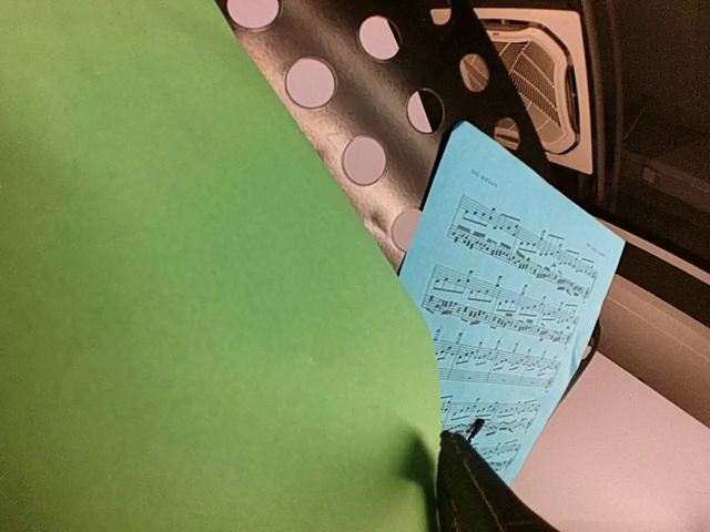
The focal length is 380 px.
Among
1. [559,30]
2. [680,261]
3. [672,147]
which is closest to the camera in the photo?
[559,30]

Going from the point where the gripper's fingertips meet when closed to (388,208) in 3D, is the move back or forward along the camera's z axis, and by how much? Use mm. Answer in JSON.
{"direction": "forward", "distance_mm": 87}

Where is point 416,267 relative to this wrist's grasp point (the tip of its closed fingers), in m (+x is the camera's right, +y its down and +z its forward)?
(0.033, -0.048, 0.098)

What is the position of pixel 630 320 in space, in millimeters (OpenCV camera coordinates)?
(1986, 426, 2167)

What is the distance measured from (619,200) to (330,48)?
2599mm

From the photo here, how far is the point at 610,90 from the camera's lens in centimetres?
149.4

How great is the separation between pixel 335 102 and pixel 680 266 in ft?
7.261

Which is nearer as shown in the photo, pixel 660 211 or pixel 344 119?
pixel 344 119

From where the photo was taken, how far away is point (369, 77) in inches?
6.23

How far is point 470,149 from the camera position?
19.0cm

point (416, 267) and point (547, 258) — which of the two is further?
point (547, 258)

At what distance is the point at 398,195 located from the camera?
18.1 centimetres

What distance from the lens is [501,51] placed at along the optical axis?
170.0 centimetres

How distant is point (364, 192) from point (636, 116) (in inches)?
106.26

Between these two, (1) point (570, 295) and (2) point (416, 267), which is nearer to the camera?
(2) point (416, 267)

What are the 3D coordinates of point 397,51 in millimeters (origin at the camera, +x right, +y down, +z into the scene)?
(22, -100, 161)

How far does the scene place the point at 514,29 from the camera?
153.5 cm

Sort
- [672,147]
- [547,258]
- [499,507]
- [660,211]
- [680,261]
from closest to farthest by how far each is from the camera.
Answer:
[499,507] → [547,258] → [680,261] → [672,147] → [660,211]

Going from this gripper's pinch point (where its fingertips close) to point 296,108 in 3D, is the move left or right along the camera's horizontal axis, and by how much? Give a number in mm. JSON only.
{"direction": "left", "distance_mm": 23}

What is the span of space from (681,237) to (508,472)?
8.214ft

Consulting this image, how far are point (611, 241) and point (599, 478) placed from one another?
27.01 inches

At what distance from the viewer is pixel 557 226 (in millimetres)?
233

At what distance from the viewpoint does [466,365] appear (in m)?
0.223

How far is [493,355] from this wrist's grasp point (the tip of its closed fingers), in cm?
16.8

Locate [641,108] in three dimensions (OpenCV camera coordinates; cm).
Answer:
(191.2, -100.9, 184.3)

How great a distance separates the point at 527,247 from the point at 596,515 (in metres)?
0.763

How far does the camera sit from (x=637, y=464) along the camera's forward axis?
1.911 feet
